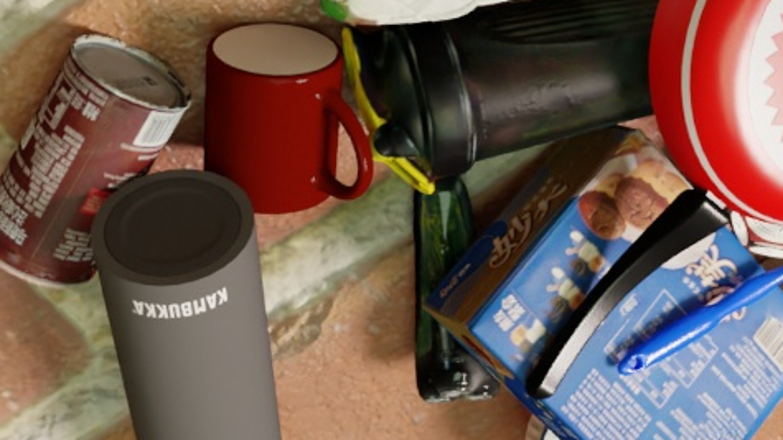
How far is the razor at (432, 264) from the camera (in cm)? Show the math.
Edge pixels: (439, 182), (469, 400)
True size across the view ≈ 13.4 cm
Size in the image = √((469 − 439)² + (400 − 182)²) = 220 px
Focal length ≈ 1510 px
Depth = focal length × true size / size in the image = 1510 × 13.4 / 220 = 92.0 cm
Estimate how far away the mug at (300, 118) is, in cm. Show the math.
Edge pixels: (288, 23), (288, 214)
True size across the view ≈ 10.4 cm
Size in the image = 214 − 23 = 191 px
Depth = focal length × true size / size in the image = 1510 × 10.4 / 191 = 82.2 cm
